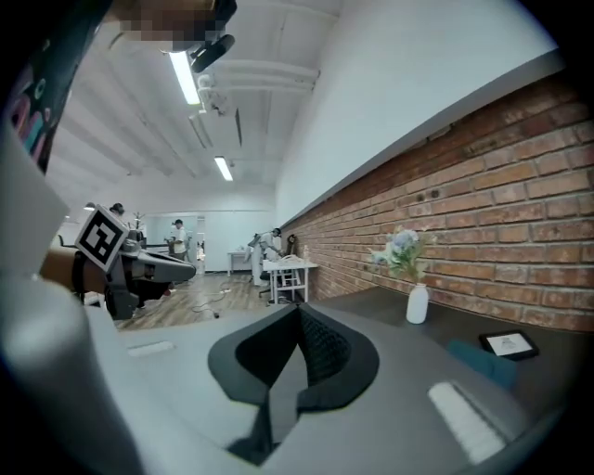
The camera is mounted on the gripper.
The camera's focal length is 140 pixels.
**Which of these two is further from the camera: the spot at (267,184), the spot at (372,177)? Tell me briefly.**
That would be the spot at (267,184).

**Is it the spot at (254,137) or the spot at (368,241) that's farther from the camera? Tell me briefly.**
I'd go with the spot at (254,137).

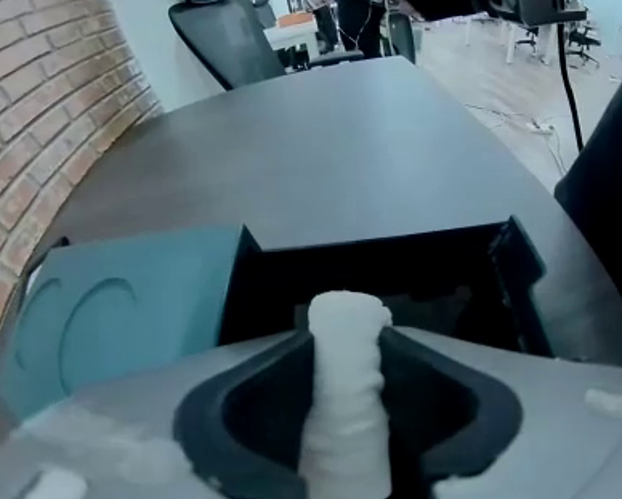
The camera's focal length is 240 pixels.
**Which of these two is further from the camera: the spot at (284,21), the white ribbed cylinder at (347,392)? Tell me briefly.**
That would be the spot at (284,21).

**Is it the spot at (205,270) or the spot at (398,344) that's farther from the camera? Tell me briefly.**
I'd go with the spot at (205,270).

